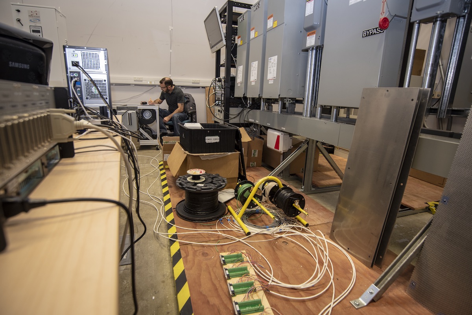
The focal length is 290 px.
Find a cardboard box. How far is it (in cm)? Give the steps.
Pixel: (205, 163)
Endpoints: (168, 159), (238, 168)
Size in pixels = sqrt((238 - 168)^2 + (168 - 159)^2) = 71 px
True size: about 54.0 cm
Depth = focal length * true size / size in pixels = 290 * 54.0 / 71 = 220.6 cm
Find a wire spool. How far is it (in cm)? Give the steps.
Pixel: (200, 196)
Endpoints: (200, 168), (201, 221)
Size in pixels = sqrt((201 - 200)^2 + (221 - 168)^2) = 53 px
True size: about 32.7 cm
Depth = focal length * true size / size in pixels = 290 * 32.7 / 53 = 178.9 cm
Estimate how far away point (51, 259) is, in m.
0.600
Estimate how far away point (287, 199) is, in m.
1.671
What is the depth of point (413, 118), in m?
1.244
